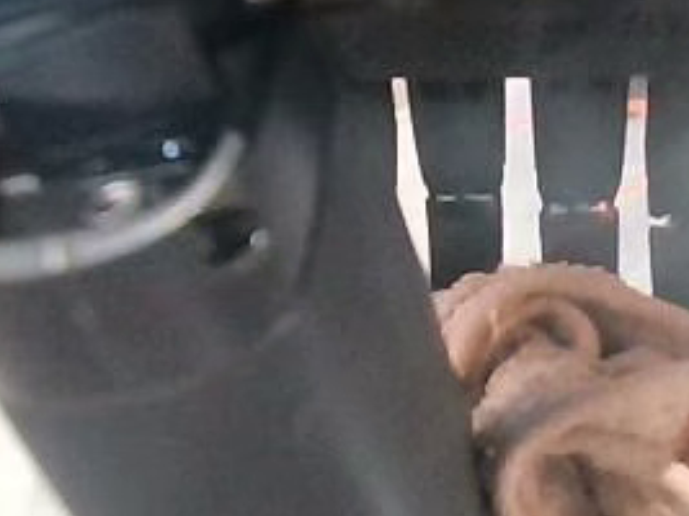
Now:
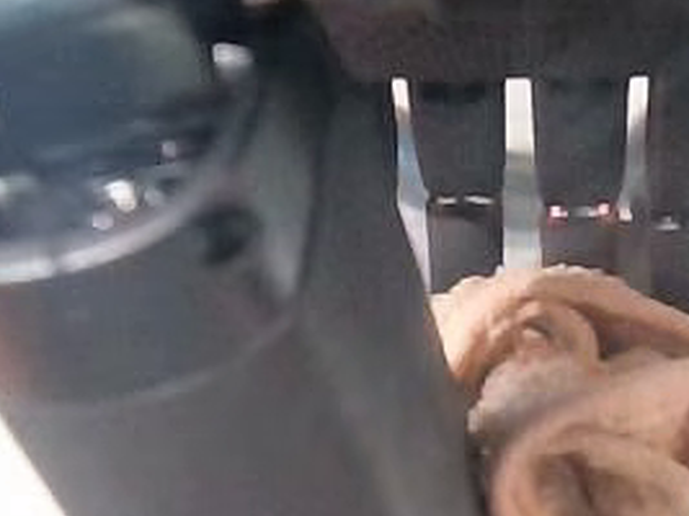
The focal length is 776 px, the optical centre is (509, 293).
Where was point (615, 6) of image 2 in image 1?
on the gripper
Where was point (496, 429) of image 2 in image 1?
moved
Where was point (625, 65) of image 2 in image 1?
on the gripper
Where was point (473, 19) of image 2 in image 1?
on the gripper
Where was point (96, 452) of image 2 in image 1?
on the gripper
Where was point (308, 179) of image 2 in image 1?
on the gripper
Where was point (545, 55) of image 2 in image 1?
on the gripper
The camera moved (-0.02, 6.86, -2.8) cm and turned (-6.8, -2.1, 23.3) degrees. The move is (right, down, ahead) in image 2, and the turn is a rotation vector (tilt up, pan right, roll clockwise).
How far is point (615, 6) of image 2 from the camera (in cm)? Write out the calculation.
In image 1: it moves with the camera, so can't triangulate
Depth by eye ≈ 6.2 cm
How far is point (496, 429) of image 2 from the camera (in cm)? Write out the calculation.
In image 1: it moved, so can't triangulate
Depth by eye ≈ 8.8 cm
